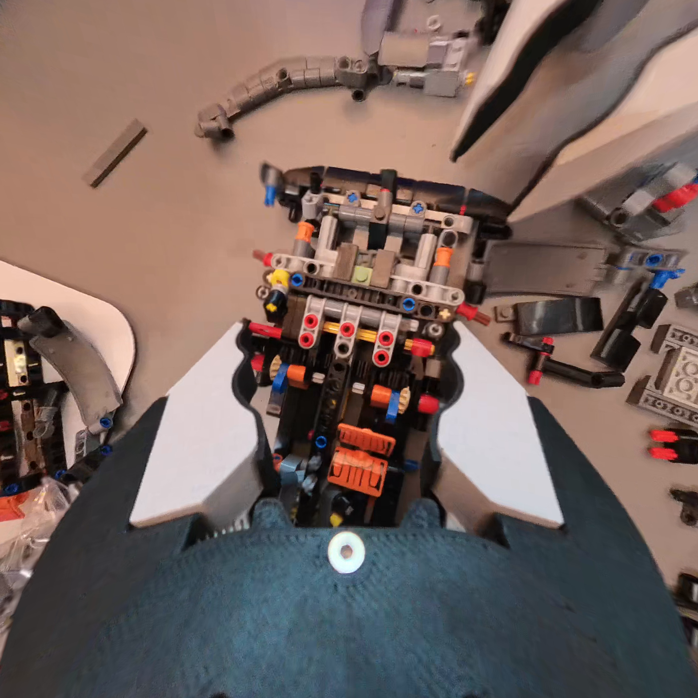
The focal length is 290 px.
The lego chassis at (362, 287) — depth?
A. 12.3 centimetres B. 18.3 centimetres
A
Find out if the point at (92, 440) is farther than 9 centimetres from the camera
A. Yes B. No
A
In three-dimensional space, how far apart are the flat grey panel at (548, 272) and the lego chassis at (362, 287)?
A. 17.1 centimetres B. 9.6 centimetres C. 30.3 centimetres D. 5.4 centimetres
B
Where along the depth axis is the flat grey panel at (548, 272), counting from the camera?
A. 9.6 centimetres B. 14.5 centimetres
B
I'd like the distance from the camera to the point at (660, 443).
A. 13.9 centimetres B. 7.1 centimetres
A
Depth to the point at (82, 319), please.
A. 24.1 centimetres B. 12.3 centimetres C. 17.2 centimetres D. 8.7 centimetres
C
